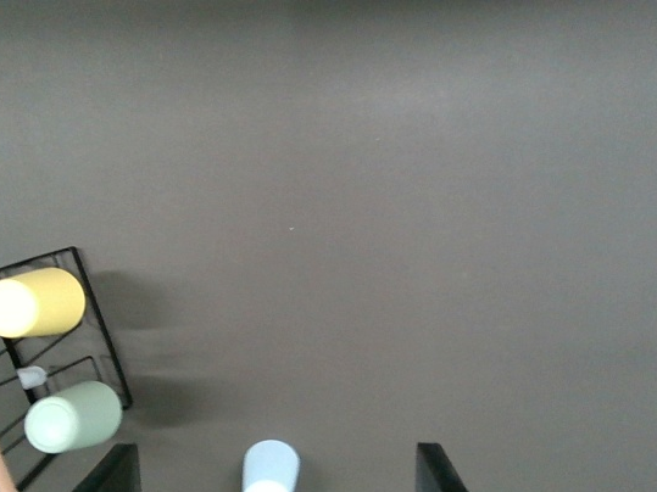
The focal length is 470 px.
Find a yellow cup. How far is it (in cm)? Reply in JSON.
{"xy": [37, 303], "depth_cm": 45.6}
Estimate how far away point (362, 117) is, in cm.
55.6
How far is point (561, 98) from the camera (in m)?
0.551
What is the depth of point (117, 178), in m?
0.572
